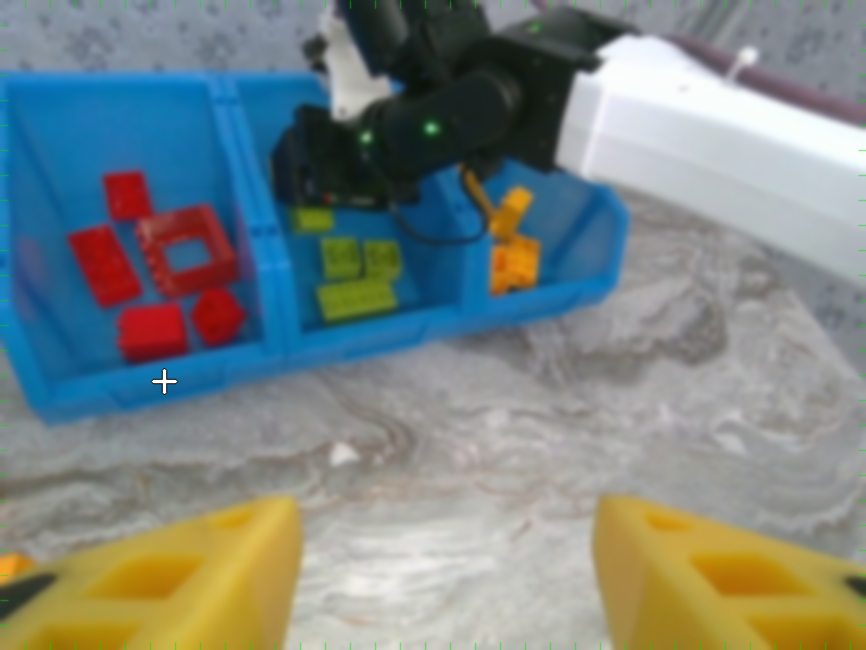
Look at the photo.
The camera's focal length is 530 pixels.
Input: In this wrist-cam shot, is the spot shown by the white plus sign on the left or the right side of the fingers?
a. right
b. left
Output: b. left
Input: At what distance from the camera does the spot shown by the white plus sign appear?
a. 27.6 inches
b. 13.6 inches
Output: b. 13.6 inches
